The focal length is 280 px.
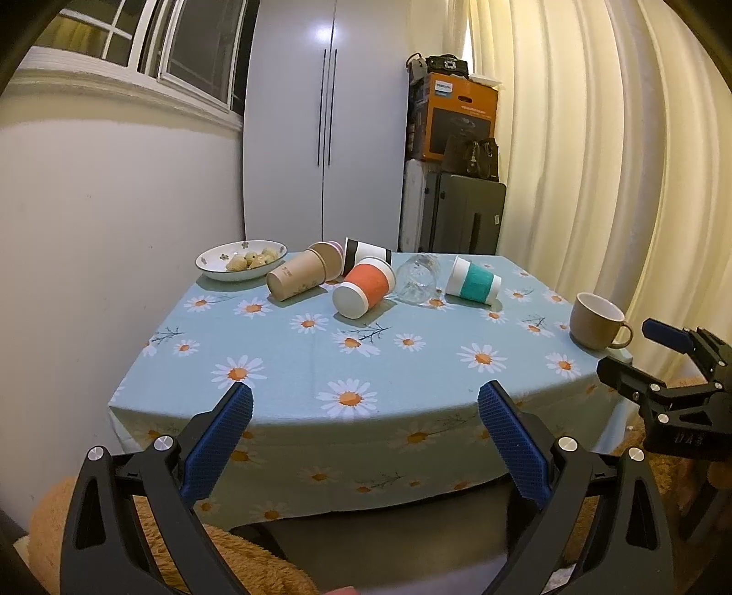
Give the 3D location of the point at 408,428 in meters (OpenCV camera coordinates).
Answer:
(0.043, 0.126, 0.272)

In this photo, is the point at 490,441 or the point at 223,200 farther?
the point at 223,200

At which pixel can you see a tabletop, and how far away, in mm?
[316,361], 329 mm

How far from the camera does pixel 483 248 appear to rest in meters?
1.404

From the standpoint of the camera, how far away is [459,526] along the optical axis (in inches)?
18.91

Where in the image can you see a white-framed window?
[151, 50]

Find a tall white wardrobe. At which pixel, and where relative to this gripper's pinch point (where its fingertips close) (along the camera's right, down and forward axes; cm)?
(327, 114), offset (-23.5, -118.0, 126.6)

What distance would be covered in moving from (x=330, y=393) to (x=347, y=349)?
0.267 feet

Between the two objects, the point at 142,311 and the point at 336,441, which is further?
the point at 142,311

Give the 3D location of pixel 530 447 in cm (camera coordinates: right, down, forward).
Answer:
(4.9, 4.2, 6.6)

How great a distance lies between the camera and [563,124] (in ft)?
2.683

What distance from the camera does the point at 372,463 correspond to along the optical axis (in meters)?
0.295

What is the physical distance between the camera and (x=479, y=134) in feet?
4.287

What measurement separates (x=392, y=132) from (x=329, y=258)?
1434mm

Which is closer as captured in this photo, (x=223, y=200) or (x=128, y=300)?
(x=128, y=300)

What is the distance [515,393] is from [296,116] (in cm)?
174.1

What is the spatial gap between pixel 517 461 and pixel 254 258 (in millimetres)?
575

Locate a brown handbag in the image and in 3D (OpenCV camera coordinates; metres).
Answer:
[471,155], at (0.514, -0.745, 1.184)

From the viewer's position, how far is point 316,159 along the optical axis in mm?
1523

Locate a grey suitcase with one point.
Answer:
(466,214)

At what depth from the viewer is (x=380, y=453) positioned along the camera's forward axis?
287mm

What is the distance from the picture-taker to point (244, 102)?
1.265 meters
